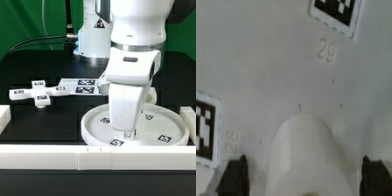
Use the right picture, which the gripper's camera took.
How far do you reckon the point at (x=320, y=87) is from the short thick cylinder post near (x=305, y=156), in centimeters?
2.6 cm
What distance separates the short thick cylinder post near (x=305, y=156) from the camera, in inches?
2.3 in
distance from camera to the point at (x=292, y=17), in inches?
2.7 in
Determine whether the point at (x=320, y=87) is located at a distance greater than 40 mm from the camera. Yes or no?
yes
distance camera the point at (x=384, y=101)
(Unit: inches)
3.2 in
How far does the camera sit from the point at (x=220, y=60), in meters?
0.069 m
